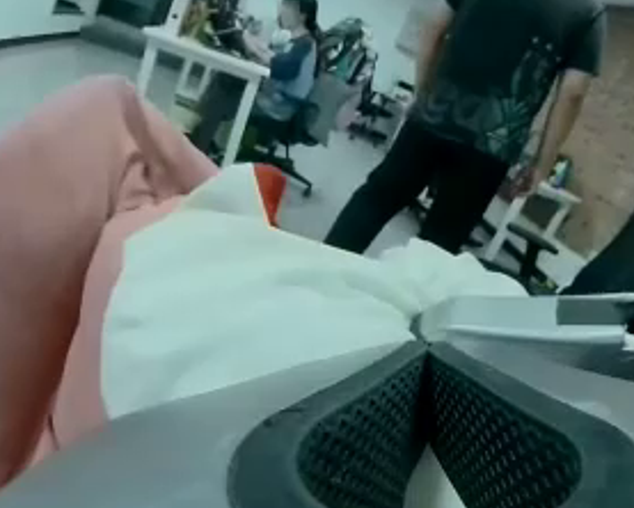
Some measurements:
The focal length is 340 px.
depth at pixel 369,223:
124.9 centimeters
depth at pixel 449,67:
89.6 centimeters
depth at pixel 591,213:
208.3 centimeters
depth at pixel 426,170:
109.8 centimeters
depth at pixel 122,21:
410.6 centimeters
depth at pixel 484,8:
76.0 centimeters
